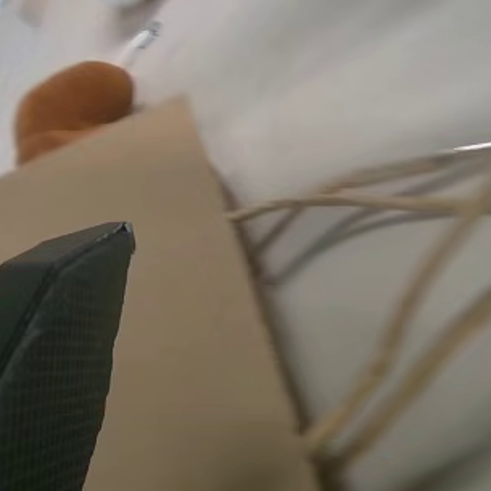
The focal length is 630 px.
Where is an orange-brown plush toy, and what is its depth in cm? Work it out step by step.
Position in the image: (90, 94)
Opposite edges: (14, 130), (129, 76)
Span in pixels = √((129 - 14)² + (130 - 76)²) = 127 px
Real span ≈ 5.9 cm
Distance from the camera = focal length · real span / span in pixels = 630 · 5.9 / 127 = 29.3 cm
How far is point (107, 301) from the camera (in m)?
0.09
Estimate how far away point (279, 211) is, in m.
0.21
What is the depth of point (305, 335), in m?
0.17
